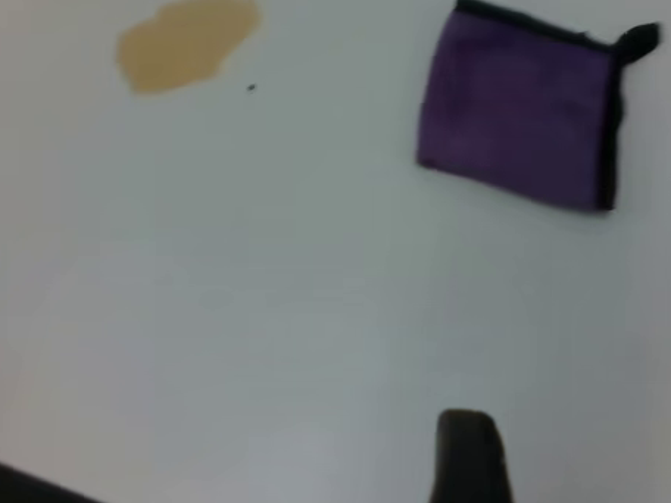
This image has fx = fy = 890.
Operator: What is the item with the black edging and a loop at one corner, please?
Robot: It looks like a purple cloth.
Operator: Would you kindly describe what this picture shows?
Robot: A pale surface holds a purple cloth with black trim, an irregular tan patch and a tiny dark speck, with a dark gripper tip at the bottom edge.
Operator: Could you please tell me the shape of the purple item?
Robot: Roughly square
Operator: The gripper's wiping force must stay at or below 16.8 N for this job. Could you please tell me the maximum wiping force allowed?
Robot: The maximum wiping force allowed is 16.8 N.
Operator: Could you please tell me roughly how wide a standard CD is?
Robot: A standard CD is about 12 centimetres across.
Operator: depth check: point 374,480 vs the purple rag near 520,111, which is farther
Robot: The purple rag near 520,111
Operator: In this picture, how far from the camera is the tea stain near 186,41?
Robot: About 52.7 cm
